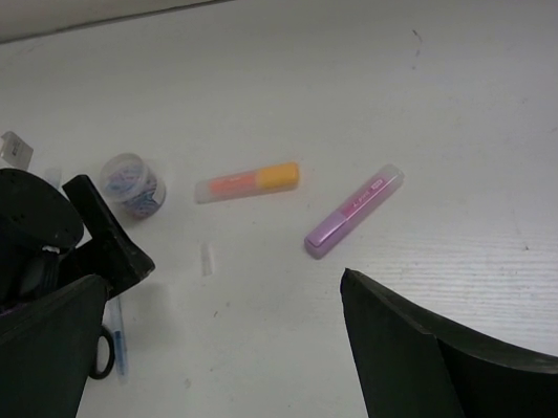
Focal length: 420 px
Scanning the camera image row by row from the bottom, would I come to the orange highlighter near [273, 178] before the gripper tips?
No.

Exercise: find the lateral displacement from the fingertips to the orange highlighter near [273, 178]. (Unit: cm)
Maybe 4.5 cm right.

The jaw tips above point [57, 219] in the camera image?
No.

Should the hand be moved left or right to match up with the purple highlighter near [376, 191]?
I'm going with right.

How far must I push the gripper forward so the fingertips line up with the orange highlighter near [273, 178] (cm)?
The orange highlighter near [273, 178]: 24.0 cm.

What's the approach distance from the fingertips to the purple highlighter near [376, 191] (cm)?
Estimated 20.2 cm.

